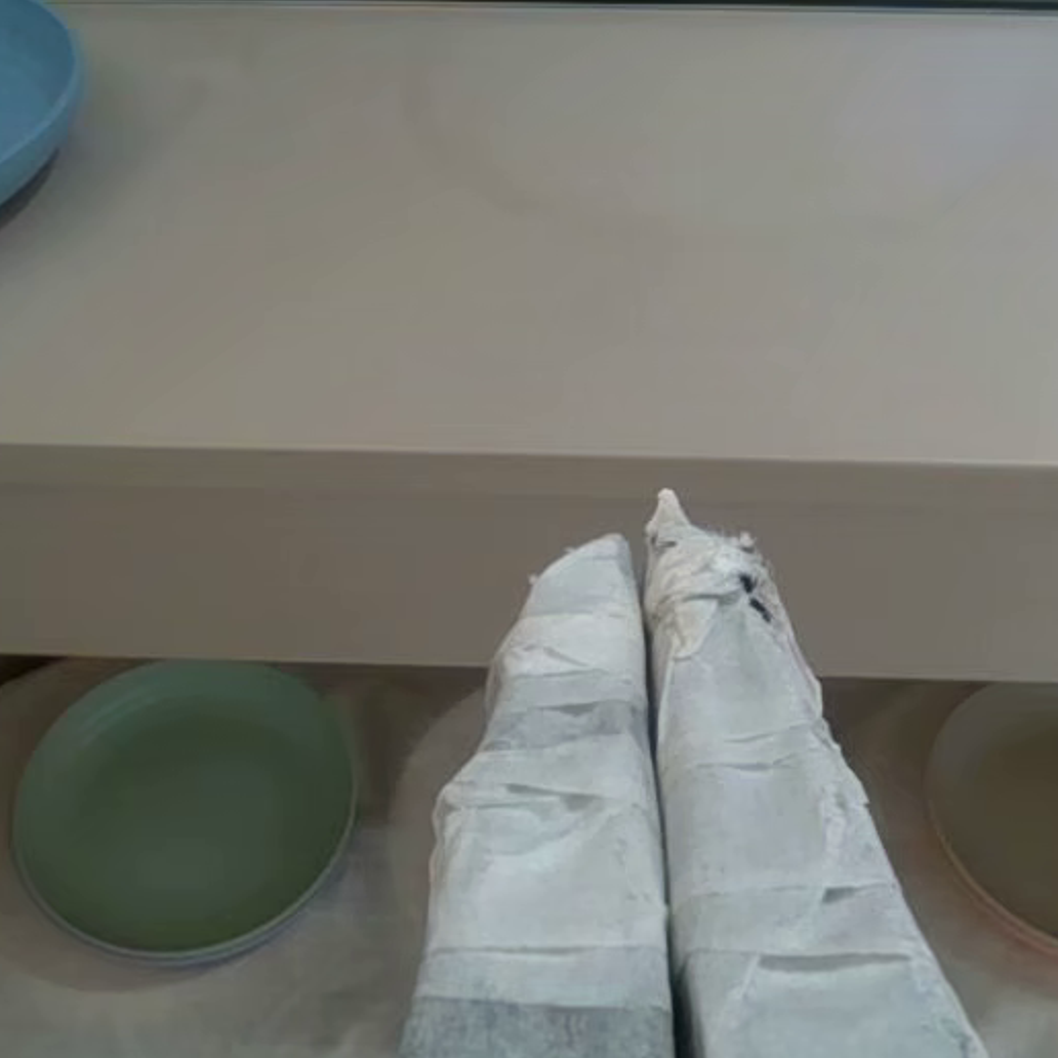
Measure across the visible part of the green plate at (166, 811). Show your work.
True size ≈ 19.5 cm
Edge pixels: (9, 811), (355, 811)
Apparent size = 355 - 9 = 346 px
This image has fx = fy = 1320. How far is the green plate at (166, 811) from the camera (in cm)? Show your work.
Distance = focal length × true size / apparent size = 1320 × 19.5 / 346 = 74.4 cm
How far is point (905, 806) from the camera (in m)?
0.728
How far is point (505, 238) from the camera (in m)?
0.394
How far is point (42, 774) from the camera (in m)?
0.753
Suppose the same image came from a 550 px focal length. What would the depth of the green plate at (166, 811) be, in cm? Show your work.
Distance = focal length × true size / apparent size = 550 × 19.5 / 346 = 31.0 cm
